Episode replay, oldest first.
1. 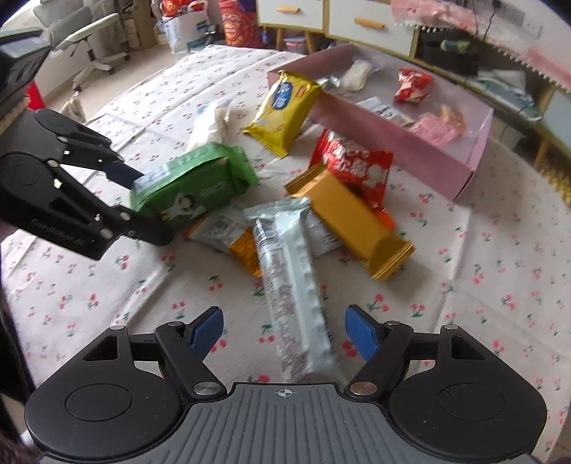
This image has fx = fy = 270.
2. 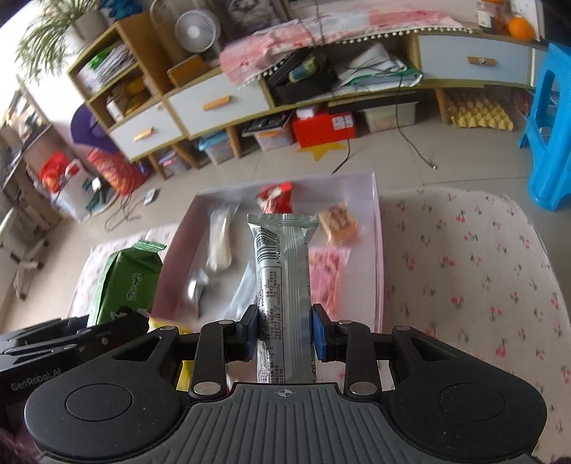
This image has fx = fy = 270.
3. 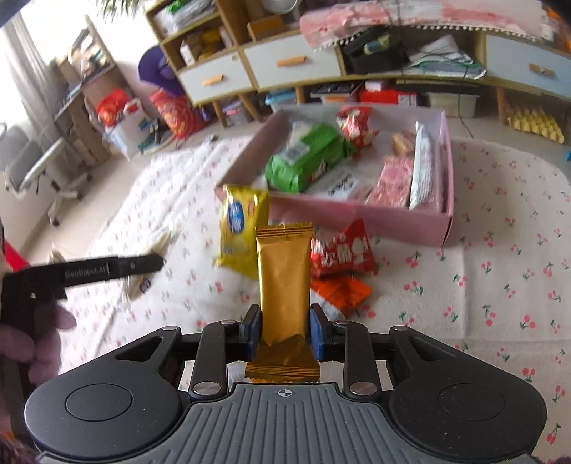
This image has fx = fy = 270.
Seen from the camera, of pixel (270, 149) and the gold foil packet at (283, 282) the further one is pixel (270, 149).
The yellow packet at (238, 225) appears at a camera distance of 10 inches.
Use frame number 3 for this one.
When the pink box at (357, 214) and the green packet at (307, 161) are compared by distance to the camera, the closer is the pink box.
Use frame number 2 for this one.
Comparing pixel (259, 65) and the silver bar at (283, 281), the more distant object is pixel (259, 65).
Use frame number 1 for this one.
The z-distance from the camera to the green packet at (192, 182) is 7 inches.
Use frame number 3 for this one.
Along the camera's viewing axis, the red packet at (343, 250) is 9 inches out.
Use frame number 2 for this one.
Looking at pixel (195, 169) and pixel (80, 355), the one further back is pixel (195, 169).
